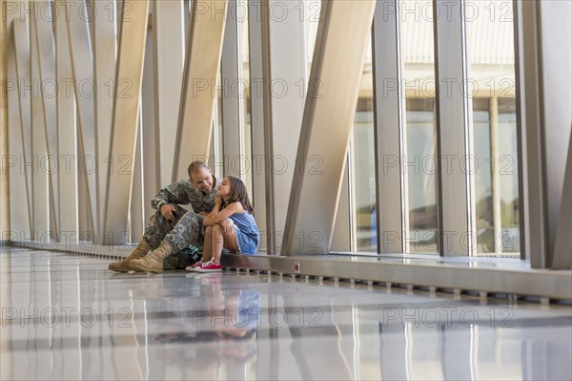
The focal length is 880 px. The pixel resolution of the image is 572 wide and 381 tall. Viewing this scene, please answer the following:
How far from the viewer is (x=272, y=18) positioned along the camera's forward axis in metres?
10.2

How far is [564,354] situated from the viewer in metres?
3.34

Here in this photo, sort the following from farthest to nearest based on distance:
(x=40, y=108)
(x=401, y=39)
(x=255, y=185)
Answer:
(x=40, y=108)
(x=255, y=185)
(x=401, y=39)

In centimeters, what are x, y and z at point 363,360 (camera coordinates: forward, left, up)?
(335, -30, -65)

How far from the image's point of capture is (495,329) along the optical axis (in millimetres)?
4172

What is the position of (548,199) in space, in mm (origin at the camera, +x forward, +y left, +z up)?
(5789, -1728, -56)

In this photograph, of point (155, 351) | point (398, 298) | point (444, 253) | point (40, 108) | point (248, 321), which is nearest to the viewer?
point (155, 351)

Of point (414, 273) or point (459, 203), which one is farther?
point (459, 203)

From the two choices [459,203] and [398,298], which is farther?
[459,203]

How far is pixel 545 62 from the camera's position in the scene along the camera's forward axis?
5.87 m

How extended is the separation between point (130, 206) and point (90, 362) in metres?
16.5

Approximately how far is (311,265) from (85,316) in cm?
355

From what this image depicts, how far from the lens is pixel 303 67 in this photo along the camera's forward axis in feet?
34.3

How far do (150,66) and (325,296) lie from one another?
13871 millimetres

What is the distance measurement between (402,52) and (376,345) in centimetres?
675

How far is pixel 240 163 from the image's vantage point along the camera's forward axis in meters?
15.1

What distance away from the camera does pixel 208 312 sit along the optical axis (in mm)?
5332

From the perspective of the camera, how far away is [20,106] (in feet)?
91.9

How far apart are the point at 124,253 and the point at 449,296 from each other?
972 centimetres

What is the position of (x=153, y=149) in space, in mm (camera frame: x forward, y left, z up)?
(19547, 2954, 911)

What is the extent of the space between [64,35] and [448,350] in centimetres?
2091

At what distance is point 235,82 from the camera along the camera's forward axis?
15.4m

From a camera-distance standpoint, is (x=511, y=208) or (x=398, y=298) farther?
(x=511, y=208)
